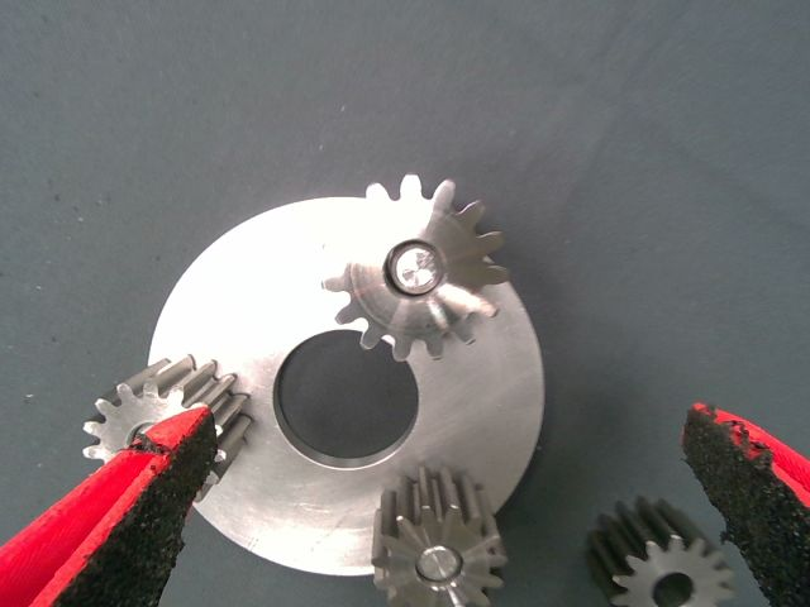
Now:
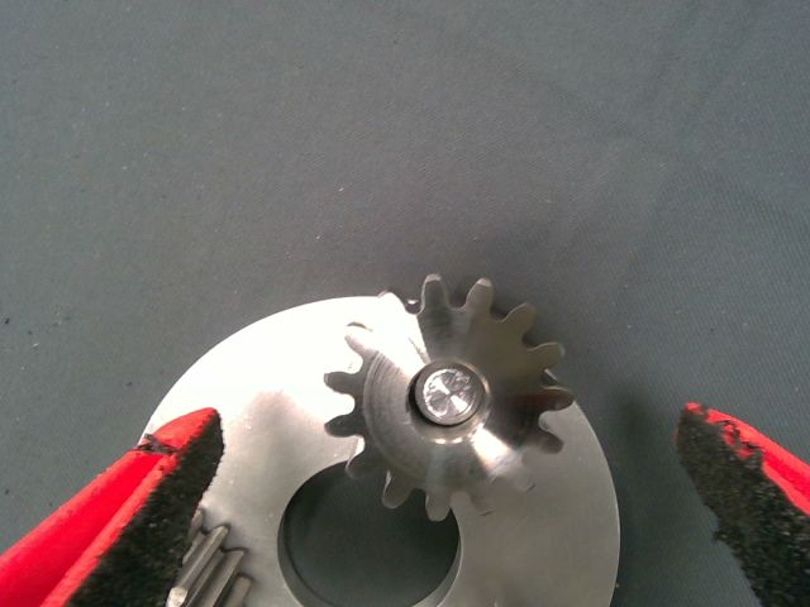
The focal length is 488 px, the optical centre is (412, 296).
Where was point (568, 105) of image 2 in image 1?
[536, 53]
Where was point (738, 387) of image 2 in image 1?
[649, 297]
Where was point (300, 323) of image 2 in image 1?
[303, 215]
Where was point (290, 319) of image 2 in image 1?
[295, 211]
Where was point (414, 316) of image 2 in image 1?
[393, 202]
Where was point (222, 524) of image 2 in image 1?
[230, 373]
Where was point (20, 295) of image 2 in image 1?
[69, 175]
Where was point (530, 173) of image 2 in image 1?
[500, 109]
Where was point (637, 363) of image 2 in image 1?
[571, 271]
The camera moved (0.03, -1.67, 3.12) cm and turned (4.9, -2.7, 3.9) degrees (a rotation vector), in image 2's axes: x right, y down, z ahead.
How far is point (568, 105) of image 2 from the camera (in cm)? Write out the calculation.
Same point in image 1: (536, 53)
Lens distortion: small
With the camera's turn undone = (536, 53) rotated by (-4.9, 2.7, -3.9) degrees = (540, 92)
Parallax in x = 540 - 568 = -28 px
Pixels from centre = 540 - 412 = 128 px
Depth = (focal length * move right - pixels from centre * move ahead) / parallax = (488 * 0.03 - 128 * 3.12) / (-28) = (14.64 - 399.36) / (-28) = -384.72 / (-28) = 13.7 cm
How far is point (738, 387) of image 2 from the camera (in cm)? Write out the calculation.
Same point in image 1: (649, 297)
Lens distortion: small
With the camera's turn undone = (649, 297) rotated by (-4.9, 2.7, -3.9) degrees = (680, 322)
Parallax in y = 322 - 387 = -65 px
Pixels from centre = 322 - 296 = 26 px
Depth = (focal length * move down - pixels from centre * move ahead) / parallax = (488 * (-1.67) - 26 * 3.12) / (-65) = (-814.96 - 81.12) / (-65) = -896.08 / (-65) = 13.8 cm
